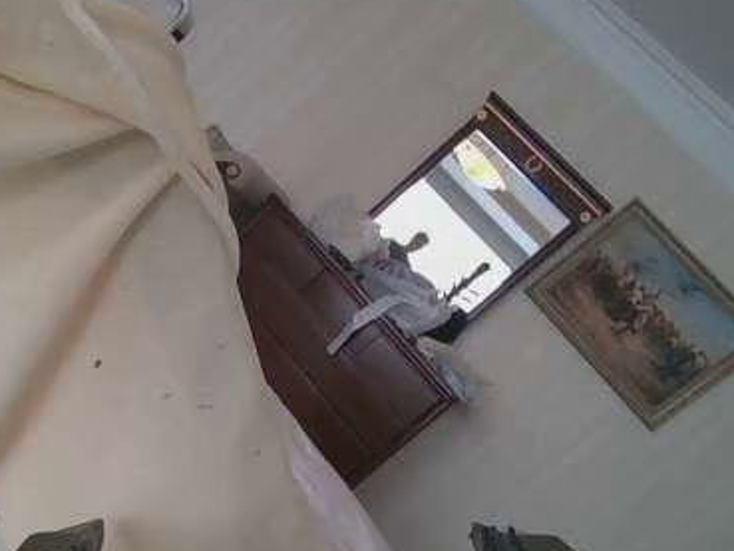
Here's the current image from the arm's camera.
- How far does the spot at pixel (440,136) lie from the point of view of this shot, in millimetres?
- The camera is 3827 millimetres from the spot at pixel (440,136).
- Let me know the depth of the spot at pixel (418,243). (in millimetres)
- About 3716 millimetres.
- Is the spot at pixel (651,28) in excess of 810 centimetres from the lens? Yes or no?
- no
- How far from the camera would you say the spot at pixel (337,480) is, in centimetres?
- Somewhere near 165.1 centimetres.
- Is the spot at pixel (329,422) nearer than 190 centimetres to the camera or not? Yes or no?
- no
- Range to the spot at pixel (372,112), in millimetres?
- 3898 millimetres from the camera.
